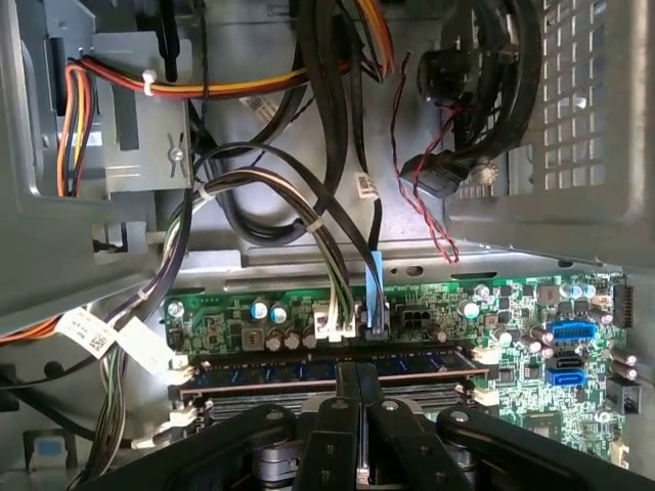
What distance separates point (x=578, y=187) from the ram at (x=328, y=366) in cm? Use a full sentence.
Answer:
The 3D distance between point (x=578, y=187) and the ram at (x=328, y=366) comes to 13.1 centimeters.
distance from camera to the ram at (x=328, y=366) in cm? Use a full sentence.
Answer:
Along the camera's viewing axis, the ram at (x=328, y=366) is 19.2 centimeters out.
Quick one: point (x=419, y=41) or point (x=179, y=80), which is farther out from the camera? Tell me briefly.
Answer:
For point (x=179, y=80) versus point (x=419, y=41), the deeper object is point (x=419, y=41).
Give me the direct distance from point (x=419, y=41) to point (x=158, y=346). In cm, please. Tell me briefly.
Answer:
The Euclidean distance from point (x=419, y=41) to point (x=158, y=346) measures 19.6 centimeters.
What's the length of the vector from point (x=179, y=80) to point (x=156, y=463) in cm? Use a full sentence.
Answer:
The segment joining point (x=179, y=80) and point (x=156, y=463) has a length of 13.0 centimeters.
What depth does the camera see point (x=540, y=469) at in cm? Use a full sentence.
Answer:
The estimated depth of point (x=540, y=469) from the camera is 8.5 centimeters.
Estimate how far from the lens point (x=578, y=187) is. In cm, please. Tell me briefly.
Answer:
The photo places point (x=578, y=187) at a depth of 10.5 centimeters.
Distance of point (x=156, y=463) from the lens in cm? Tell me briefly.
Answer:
Point (x=156, y=463) has a depth from the camera of 8.4 centimeters.
